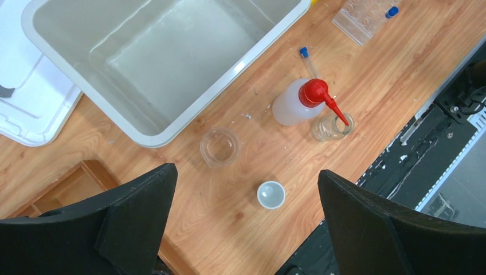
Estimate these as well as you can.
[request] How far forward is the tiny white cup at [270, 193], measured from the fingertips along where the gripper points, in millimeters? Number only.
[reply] 113
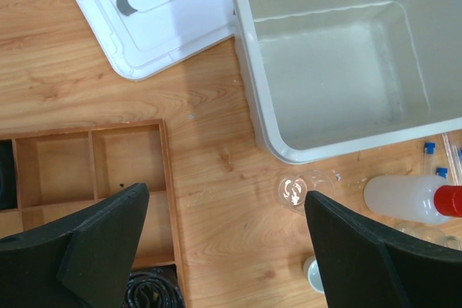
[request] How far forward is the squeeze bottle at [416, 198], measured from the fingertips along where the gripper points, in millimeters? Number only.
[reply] 90
